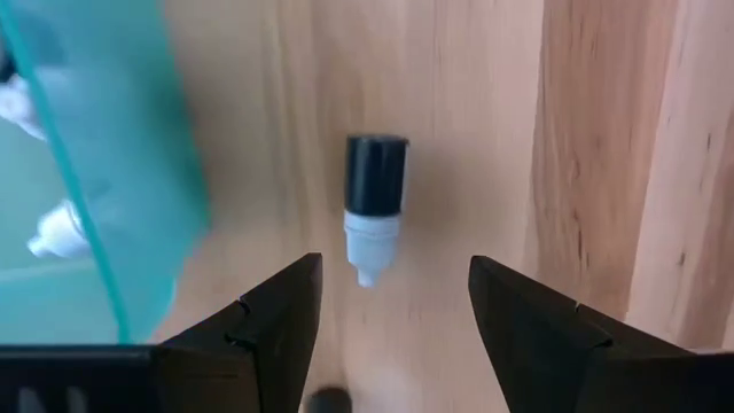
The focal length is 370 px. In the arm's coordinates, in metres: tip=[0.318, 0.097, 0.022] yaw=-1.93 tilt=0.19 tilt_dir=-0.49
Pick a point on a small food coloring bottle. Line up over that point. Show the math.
Small food coloring bottle: at (375, 207)
Spot straight below the gripper: (397, 253)
Error right in the image ≈ -0.008 m
Error up in the image ≈ 0.019 m
Image right, in the arm's axes = (cos(yaw), sin(yaw)) = (cos(-1.93), sin(-1.93)) = (-0.352, -0.936)
Image up, in the arm's axes = (-sin(yaw), cos(yaw)) = (0.936, -0.352)
Move = error right * image right + error up * image up = -0.008 * (-0.352, -0.936) + 0.019 * (0.936, -0.352) = (0.021, 0.001) m
Target = tip + move = (0.318, 0.097) + (0.021, 0.001) = (0.339, 0.098) m
Length of the move = sqrt(0.021^2 + 0.001^2) = 0.021 m
Lined up before the move (within 0.02 m)? 0.021 >= 0.02, so no
